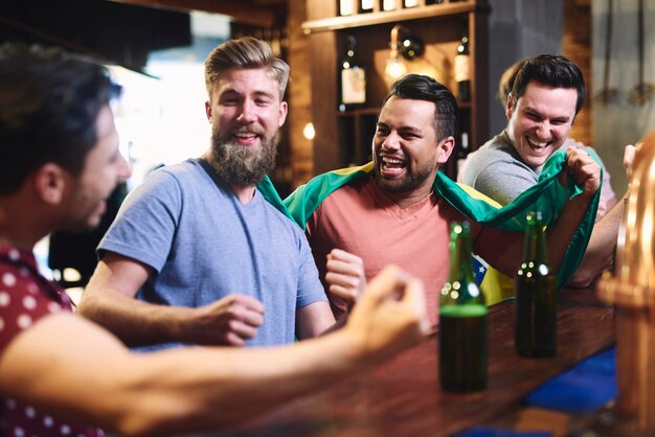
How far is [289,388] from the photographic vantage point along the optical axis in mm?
899

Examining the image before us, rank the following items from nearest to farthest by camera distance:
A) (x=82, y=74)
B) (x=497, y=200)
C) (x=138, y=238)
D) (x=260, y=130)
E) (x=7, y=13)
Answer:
(x=82, y=74), (x=138, y=238), (x=260, y=130), (x=497, y=200), (x=7, y=13)

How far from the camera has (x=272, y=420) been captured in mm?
1030

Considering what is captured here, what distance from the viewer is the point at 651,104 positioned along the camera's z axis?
548 cm

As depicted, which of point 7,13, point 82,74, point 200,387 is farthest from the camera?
point 7,13

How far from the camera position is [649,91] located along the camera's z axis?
5.48 meters

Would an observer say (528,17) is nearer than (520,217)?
No

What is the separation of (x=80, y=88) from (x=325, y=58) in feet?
12.4

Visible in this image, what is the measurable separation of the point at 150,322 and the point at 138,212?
352 millimetres

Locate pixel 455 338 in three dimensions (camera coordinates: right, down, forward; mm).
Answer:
(209, 195, 1216)

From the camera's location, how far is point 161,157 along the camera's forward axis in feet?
24.9

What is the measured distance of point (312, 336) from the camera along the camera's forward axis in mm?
2197

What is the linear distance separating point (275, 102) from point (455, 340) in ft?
3.93

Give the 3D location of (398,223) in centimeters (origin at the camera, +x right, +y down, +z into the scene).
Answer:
(24, 2, 250)

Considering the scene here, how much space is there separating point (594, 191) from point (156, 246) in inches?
49.0

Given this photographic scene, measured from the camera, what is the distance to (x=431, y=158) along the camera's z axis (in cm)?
253

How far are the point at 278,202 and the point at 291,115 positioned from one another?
16.2 feet

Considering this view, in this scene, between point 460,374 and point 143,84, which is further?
point 143,84

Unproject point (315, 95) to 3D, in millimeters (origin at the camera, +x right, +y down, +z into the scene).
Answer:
(-78, -800, 4848)

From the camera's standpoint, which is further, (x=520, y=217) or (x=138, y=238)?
(x=520, y=217)

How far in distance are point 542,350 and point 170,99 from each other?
22.2ft

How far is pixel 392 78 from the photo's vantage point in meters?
4.34

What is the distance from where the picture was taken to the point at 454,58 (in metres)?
4.30
